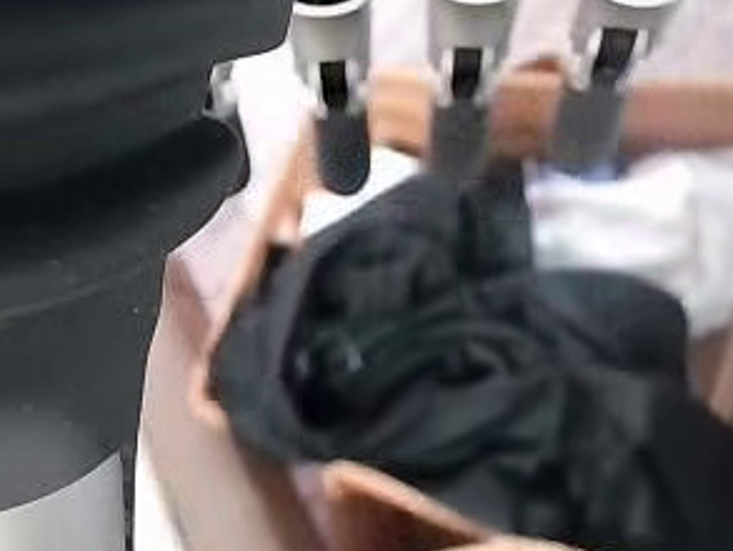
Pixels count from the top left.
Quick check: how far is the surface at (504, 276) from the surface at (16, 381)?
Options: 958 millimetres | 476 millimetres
476 millimetres

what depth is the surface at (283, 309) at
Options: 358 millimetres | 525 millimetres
525 millimetres

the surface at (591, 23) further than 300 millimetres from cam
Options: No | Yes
No

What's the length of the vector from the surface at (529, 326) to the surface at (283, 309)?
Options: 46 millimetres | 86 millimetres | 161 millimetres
161 millimetres

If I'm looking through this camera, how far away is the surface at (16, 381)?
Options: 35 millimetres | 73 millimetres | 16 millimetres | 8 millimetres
73 millimetres

